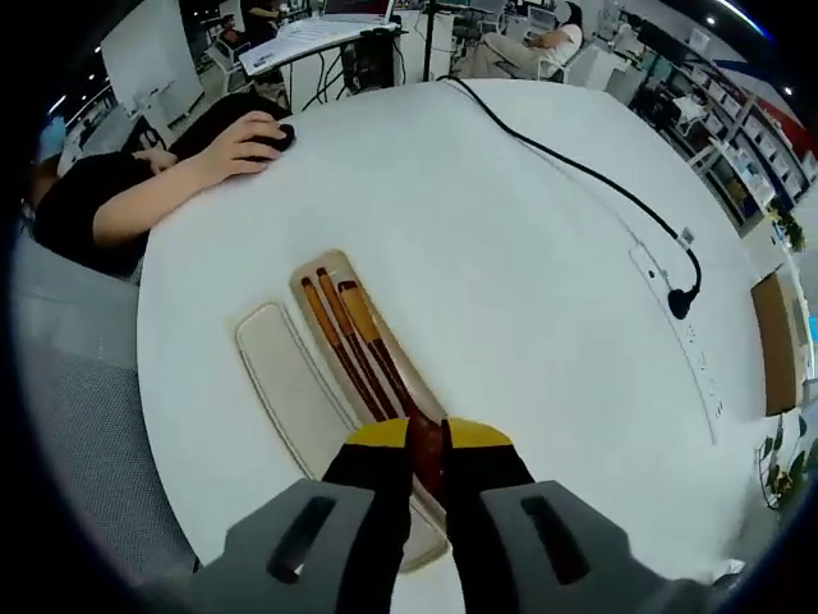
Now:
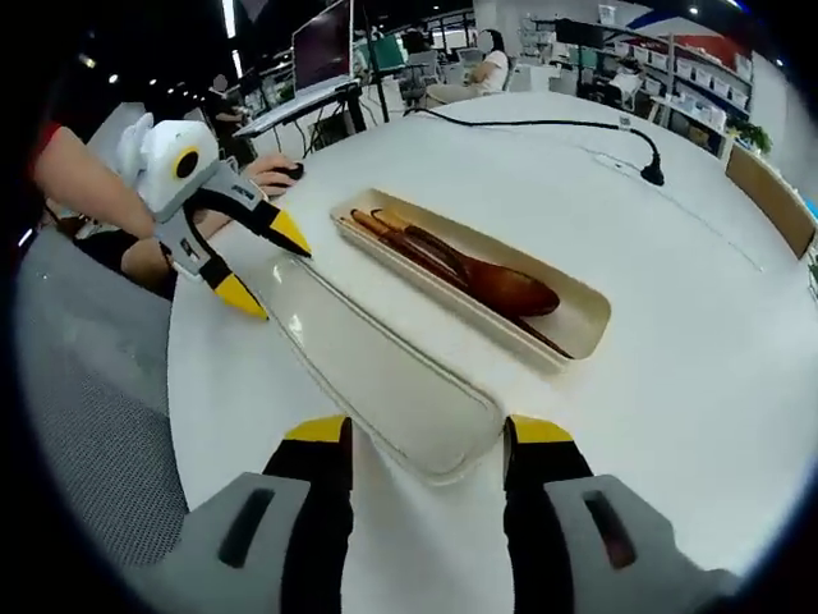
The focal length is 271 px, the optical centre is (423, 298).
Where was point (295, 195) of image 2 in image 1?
[273, 186]
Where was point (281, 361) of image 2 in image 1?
[240, 437]
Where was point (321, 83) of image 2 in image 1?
[353, 16]
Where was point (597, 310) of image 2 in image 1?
hidden
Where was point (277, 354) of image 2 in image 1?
[236, 429]
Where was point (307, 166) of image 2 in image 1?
[301, 130]
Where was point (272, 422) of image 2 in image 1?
[237, 485]
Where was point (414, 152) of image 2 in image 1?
[426, 161]
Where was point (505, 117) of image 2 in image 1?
[555, 129]
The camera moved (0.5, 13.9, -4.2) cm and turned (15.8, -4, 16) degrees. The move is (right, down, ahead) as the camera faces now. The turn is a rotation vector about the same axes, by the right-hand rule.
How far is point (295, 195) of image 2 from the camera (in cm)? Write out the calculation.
In image 1: (273, 186)
Lens distortion: too large to triangulate
Estimated depth ≈ 34.1 cm
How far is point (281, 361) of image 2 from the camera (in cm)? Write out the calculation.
In image 1: (240, 437)
Lens distortion: too large to triangulate
Estimated depth ≈ 16.6 cm
